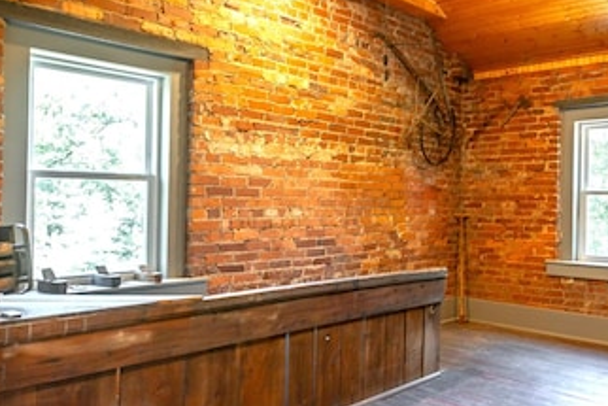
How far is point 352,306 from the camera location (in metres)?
3.35

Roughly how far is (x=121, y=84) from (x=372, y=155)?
7.02 ft

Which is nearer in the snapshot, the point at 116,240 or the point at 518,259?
the point at 116,240

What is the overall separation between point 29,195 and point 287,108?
70.3 inches

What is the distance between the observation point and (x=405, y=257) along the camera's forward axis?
5.40 metres

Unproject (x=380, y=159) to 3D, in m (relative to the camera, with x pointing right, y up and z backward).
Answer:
(0.72, 0.40, -5.15)

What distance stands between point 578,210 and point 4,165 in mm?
4489

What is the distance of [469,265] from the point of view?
5919 millimetres

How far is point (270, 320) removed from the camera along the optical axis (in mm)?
2976

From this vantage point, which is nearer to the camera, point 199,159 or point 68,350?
point 68,350

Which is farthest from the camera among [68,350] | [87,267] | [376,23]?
[376,23]

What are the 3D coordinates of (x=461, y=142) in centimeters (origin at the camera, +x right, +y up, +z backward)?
(172, 65, -596)

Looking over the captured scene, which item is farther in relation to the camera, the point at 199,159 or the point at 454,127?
the point at 454,127

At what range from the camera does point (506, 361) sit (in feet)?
14.1

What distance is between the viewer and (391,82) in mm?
5213

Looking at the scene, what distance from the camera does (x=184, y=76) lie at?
3.93m

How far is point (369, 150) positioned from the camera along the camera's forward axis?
5051mm

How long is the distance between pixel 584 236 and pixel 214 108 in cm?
353

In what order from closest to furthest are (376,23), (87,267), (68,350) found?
(68,350) < (87,267) < (376,23)

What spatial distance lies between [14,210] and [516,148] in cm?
426

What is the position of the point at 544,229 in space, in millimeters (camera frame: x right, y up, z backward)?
(2353, -261, -5249)

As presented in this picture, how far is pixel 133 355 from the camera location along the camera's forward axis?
2572mm

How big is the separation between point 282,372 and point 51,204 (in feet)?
5.51
